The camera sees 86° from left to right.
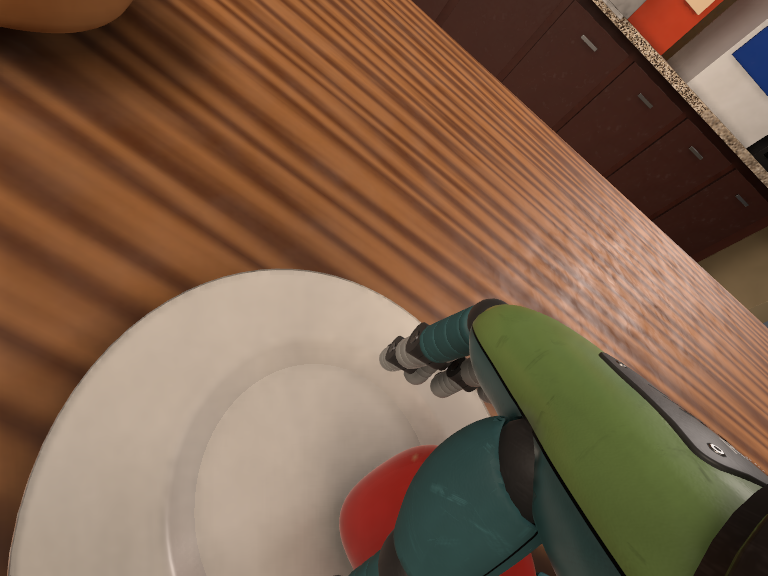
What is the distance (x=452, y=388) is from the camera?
0.713 ft

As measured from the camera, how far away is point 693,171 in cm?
269.7

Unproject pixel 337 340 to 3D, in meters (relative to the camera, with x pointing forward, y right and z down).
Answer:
(0.283, -0.032, 0.036)

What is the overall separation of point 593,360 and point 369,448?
19.7cm

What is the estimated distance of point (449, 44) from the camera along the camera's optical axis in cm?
86.1

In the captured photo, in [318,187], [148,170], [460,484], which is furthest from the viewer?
[318,187]

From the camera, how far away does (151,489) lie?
0.182 m

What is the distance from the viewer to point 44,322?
8.10 inches

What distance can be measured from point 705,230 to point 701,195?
30.6 cm

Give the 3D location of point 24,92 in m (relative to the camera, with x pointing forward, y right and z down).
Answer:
(0.264, -0.231, -0.126)

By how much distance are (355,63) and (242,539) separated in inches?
22.09

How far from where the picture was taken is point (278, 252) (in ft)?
1.029

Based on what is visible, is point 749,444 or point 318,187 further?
point 749,444

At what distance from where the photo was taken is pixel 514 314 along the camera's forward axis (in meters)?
0.124

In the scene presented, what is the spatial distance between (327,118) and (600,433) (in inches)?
17.36

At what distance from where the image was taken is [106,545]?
164mm

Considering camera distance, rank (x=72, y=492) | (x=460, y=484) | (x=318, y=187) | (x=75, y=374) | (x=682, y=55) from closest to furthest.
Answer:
(x=460, y=484), (x=72, y=492), (x=75, y=374), (x=318, y=187), (x=682, y=55)

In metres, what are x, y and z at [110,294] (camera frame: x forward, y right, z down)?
(0.230, -0.154, 0.004)

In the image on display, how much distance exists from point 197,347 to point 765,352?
4.404ft

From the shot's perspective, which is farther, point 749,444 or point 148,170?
point 749,444

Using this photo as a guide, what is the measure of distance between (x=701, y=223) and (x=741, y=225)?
0.243m

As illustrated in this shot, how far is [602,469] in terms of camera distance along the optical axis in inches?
2.84

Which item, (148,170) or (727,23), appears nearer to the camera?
(148,170)
